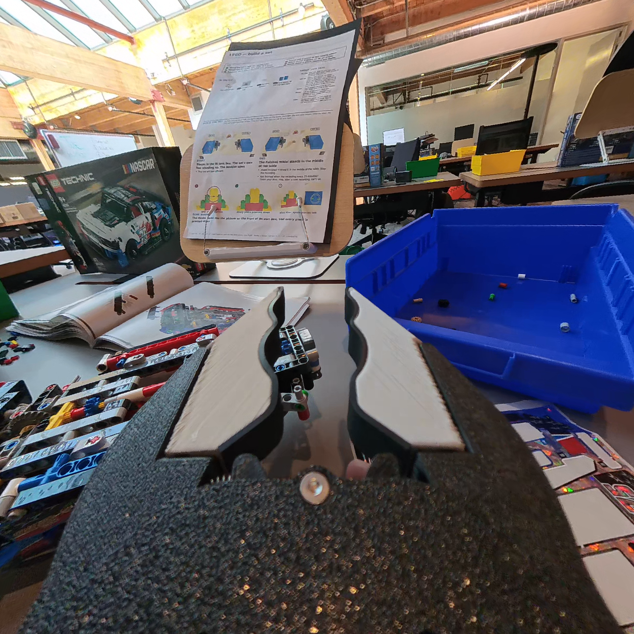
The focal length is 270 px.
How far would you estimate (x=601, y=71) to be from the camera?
14.871ft

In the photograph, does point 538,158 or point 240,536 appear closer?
point 240,536

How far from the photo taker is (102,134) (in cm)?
275.8

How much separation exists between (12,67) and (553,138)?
28.716 ft

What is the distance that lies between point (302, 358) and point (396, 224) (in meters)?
3.306

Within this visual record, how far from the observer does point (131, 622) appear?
0.037 meters

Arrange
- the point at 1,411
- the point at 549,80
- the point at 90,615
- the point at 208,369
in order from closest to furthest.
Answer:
the point at 90,615
the point at 208,369
the point at 1,411
the point at 549,80

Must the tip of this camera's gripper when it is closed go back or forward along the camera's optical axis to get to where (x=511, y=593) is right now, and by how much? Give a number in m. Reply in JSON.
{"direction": "back", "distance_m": 0.113}

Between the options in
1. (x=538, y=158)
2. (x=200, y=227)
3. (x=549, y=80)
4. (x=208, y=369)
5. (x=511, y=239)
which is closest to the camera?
(x=208, y=369)

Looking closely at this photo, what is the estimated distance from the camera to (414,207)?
65.47 inches

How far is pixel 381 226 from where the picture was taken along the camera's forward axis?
2755 mm

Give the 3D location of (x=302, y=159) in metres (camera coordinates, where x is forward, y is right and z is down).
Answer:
(0.466, -0.026, -0.276)

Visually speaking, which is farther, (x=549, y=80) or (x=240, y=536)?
(x=549, y=80)

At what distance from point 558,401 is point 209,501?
0.828ft

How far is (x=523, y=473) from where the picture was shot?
0.058 metres

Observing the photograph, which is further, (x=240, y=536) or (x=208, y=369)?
(x=208, y=369)

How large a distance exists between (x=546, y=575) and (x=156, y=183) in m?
0.693

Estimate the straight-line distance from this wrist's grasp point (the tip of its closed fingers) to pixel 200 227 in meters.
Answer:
0.451

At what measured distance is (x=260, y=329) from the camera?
10.2cm

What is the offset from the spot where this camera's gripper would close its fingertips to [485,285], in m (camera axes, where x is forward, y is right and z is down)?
(0.240, 0.250, -0.032)

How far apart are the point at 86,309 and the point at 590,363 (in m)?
0.541

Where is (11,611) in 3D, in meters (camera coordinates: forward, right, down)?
(0.139, -0.160, 0.154)

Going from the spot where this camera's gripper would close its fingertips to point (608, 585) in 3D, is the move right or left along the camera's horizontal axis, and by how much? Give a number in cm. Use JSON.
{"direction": "right", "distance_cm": 13.2}

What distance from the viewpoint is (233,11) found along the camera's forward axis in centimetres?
497.4

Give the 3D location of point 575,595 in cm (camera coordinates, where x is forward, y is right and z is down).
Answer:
(4.2, 4.1, 4.4)

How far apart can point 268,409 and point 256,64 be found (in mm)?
722

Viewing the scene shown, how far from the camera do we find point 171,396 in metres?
0.075
